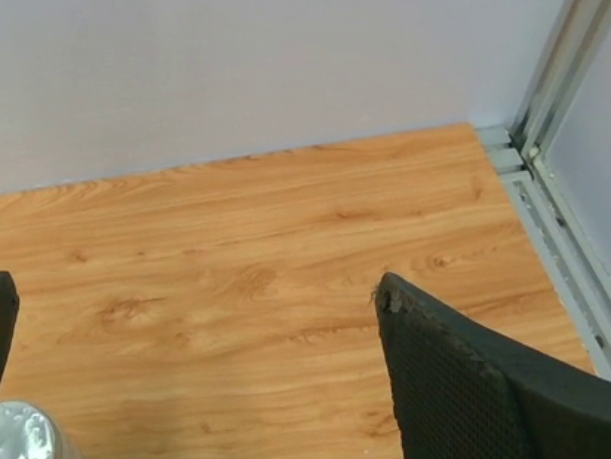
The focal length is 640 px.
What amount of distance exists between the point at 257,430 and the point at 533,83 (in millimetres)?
417

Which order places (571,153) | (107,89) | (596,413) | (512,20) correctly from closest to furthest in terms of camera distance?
(596,413)
(107,89)
(512,20)
(571,153)

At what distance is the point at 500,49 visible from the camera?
59.7cm

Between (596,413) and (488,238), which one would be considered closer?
(596,413)

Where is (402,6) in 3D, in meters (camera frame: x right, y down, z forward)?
(0.078, -0.182, 0.531)

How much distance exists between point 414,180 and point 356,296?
0.452 ft

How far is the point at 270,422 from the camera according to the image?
0.487 metres

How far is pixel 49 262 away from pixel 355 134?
31.9 centimetres

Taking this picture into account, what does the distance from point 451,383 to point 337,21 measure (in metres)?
0.465

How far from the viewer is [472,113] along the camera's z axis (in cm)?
66.0

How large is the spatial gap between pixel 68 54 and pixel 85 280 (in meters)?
0.196

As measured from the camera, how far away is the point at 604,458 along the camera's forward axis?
65 millimetres

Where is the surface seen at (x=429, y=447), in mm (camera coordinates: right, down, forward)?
(21, 38, 115)

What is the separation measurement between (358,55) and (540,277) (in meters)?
0.242

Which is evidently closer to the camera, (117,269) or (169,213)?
(117,269)

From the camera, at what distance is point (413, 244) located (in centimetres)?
58.1

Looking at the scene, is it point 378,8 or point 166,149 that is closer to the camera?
point 378,8

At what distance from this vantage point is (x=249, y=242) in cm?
57.6

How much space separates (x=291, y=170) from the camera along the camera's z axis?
625mm

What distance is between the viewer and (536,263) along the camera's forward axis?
575mm

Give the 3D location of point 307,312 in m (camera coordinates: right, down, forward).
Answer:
(0.000, 0.069, 0.540)

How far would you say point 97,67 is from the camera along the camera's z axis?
0.504 m

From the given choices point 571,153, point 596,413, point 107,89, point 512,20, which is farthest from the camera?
point 571,153
